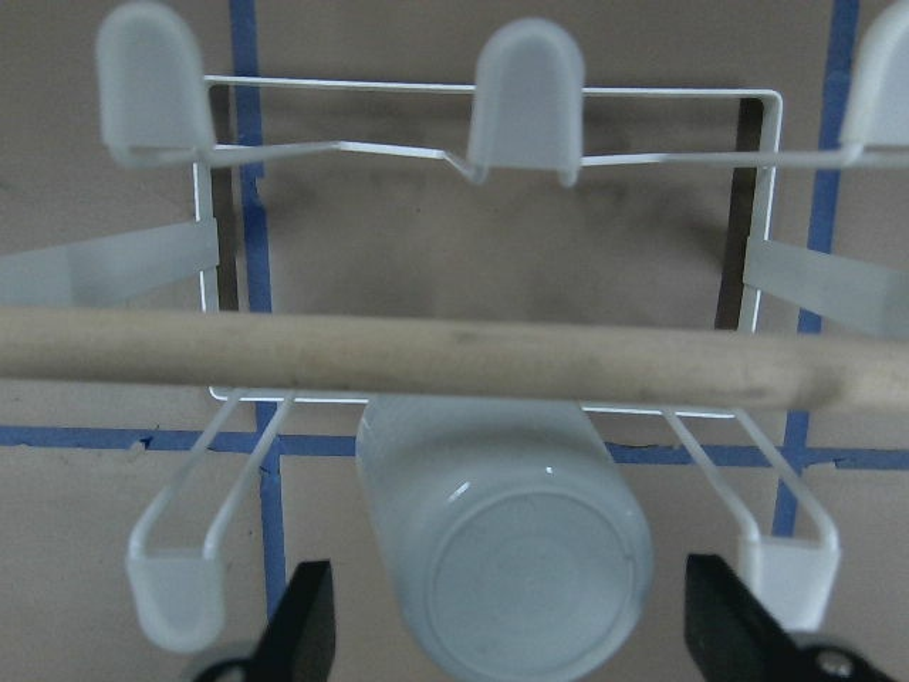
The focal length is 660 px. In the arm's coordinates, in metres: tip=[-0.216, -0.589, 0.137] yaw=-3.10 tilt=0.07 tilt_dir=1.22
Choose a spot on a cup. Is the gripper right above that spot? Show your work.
Cup: pixel (503, 561)
Spot straight below the gripper: (505, 578)
Gap right in the image ≈ -0.001 m
Gap up in the image ≈ 0.016 m
Image right, in the arm's axes = (cos(yaw), sin(yaw)) = (cos(-3.10), sin(-3.10)) = (-0.999, -0.042)
Image up, in the arm's axes = (-sin(yaw), cos(yaw)) = (0.042, -0.999)
Move = gap right · image right + gap up · image up = -0.001 · (-0.999, -0.042) + 0.016 · (0.042, -0.999) = (0.002, -0.016) m
Goal = tip + move = (-0.216, -0.589) + (0.002, -0.016) = (-0.214, -0.605) m
Distance to move = √(0.002² + (-0.016)²) = 0.016 m
Lined up (within 0.02 m)? 0.016 < 0.02, so yes
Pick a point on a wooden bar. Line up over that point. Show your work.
Wooden bar: pixel (425, 355)
Spot straight below the gripper: (505, 578)
Gap right in the image ≈ -0.014 m
Gap up in the image ≈ 0.064 m
Image right, in the arm's axes = (cos(yaw), sin(yaw)) = (cos(-3.10), sin(-3.10)) = (-0.999, -0.042)
Image up, in the arm's axes = (-sin(yaw), cos(yaw)) = (0.042, -0.999)
Move = gap right · image right + gap up · image up = -0.014 · (-0.999, -0.042) + 0.064 · (0.042, -0.999) = (0.017, -0.063) m
Goal = tip + move = (-0.216, -0.589) + (0.017, -0.063) = (-0.199, -0.652) m
Distance to move = √(0.017² + (-0.063)²) = 0.065 m
Already lined up (within 0.02 m)? 0.065 ≥ 0.02, so no
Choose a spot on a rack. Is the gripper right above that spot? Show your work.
Rack: pixel (527, 85)
Spot straight below the gripper: (505, 578)
Gap right in the image ≈ 0.004 m
Gap up in the image ≈ 0.109 m
Image right, in the arm's axes = (cos(yaw), sin(yaw)) = (cos(-3.10), sin(-3.10)) = (-0.999, -0.042)
Image up, in the arm's axes = (-sin(yaw), cos(yaw)) = (0.042, -0.999)
Move = gap right · image right + gap up · image up = 0.004 · (-0.999, -0.042) + 0.109 · (0.042, -0.999) = (0.001, -0.109) m
Goal = tip + move = (-0.216, -0.589) + (0.001, -0.109) = (-0.215, -0.698) m
Distance to move = √(0.001² + (-0.109)²) = 0.109 m
Lined up (within 0.02 m)? 0.109 ≥ 0.02, so no
